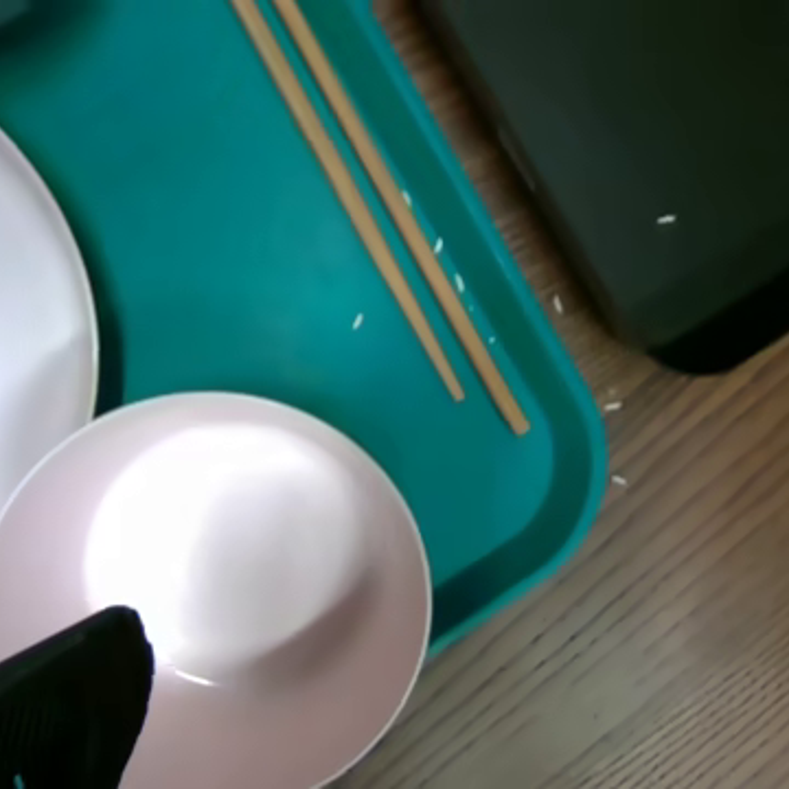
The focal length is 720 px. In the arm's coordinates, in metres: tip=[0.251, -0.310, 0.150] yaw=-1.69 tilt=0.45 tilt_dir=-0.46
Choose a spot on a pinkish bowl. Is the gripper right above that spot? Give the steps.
Pinkish bowl: at (207, 581)
Spot straight below the gripper: (416, 478)
Error right in the picture ≈ -0.069 m
Error up in the picture ≈ -0.033 m
Picture right, in the arm's axes = (cos(yaw), sin(yaw)) = (cos(-1.69), sin(-1.69)) = (-0.119, -0.993)
Picture up, in the arm's axes = (-sin(yaw), cos(yaw)) = (0.993, -0.119)
Move = error right · picture right + error up · picture up = -0.069 · (-0.119, -0.993) + (-0.033) · (0.993, -0.119) = (-0.025, 0.072) m
Goal = tip + move = (0.251, -0.310) + (-0.025, 0.072) = (0.226, -0.238) m
Length of the move = √((-0.025)² + 0.072²) = 0.076 m
Lined up (within 0.02 m)? 0.076 ≥ 0.02, so no
